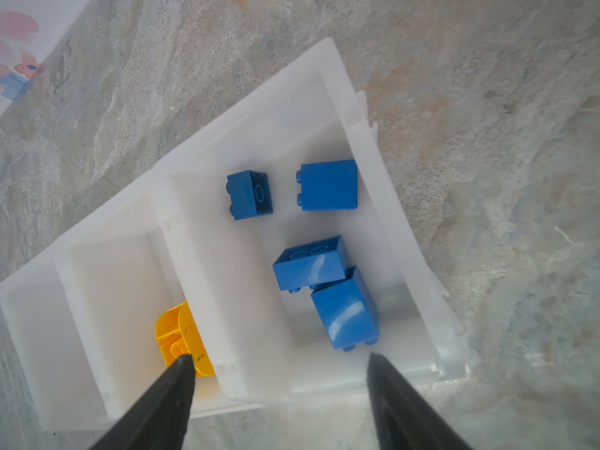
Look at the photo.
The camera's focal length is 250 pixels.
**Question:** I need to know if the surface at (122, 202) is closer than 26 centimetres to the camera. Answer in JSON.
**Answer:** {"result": true}

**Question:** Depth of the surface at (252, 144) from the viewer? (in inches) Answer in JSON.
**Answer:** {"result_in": 6.2}

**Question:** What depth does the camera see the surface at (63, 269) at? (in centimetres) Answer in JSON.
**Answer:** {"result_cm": 18.9}

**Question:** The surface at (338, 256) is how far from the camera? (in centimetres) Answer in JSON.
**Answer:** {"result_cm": 16.5}

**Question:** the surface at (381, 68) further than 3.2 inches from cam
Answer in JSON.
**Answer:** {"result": true}

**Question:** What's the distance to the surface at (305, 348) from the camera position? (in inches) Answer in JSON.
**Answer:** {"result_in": 8.3}

